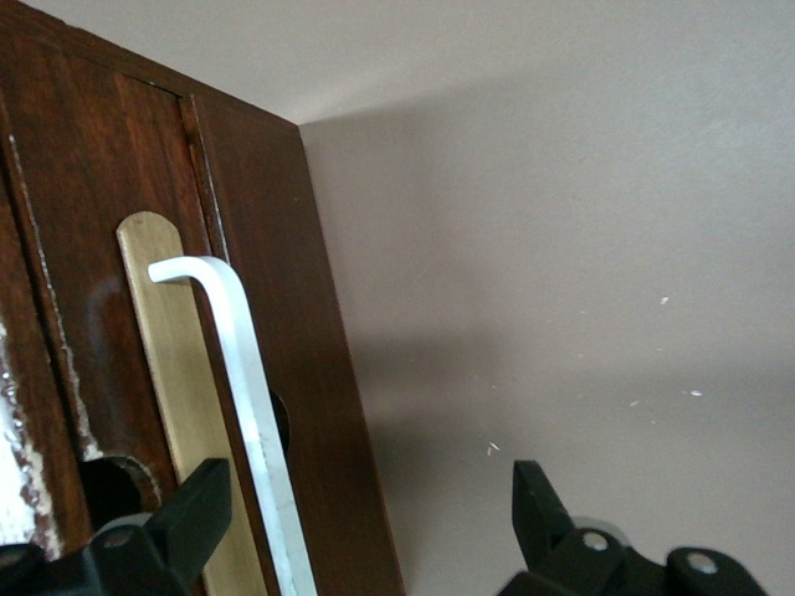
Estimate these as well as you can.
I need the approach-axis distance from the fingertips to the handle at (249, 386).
13 mm.
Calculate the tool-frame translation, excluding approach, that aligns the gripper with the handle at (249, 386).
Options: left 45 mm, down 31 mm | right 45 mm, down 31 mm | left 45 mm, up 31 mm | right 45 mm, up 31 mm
left 45 mm, up 31 mm
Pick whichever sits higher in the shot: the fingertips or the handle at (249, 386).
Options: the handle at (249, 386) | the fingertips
the handle at (249, 386)
